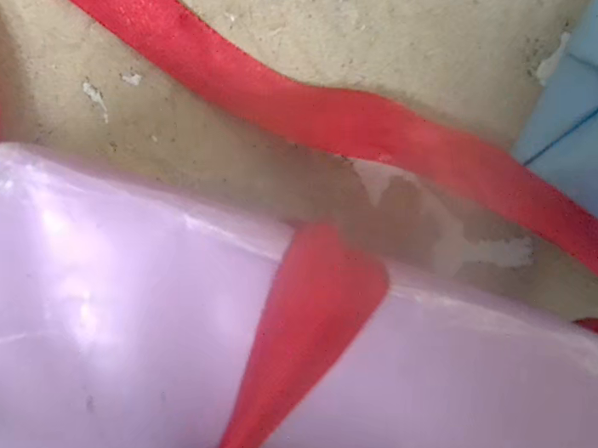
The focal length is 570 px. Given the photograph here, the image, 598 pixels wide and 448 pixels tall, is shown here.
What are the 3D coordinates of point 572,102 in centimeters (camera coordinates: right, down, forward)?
(7.5, -3.2, 17.4)

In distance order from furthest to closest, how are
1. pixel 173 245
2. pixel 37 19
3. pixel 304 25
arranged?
pixel 304 25 > pixel 37 19 > pixel 173 245

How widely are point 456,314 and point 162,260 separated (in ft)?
0.170

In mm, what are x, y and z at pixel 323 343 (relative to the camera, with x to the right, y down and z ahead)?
(3, 19, 101)

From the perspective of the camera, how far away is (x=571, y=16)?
0.678ft

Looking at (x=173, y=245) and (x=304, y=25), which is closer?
(x=173, y=245)

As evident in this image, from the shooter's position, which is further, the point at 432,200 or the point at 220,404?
the point at 432,200

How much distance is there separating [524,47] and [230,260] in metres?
0.147

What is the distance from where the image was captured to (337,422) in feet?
0.331

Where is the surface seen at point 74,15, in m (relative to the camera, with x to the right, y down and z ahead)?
(-0.069, -0.060, 0.164)

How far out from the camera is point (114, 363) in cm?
9.3

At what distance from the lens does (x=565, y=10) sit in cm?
20.6

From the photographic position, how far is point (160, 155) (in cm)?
17.0

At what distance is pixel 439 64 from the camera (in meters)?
0.194

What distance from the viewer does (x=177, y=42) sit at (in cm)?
17.0

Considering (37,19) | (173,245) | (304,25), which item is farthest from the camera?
(304,25)

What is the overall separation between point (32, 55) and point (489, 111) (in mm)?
146

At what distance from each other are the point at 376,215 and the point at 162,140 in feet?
0.231

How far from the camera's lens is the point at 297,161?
0.181 metres

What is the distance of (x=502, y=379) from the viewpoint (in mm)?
108

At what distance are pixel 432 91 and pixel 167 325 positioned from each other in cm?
13.0

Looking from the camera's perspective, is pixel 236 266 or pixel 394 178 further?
pixel 394 178

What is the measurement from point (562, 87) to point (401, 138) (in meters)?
0.047
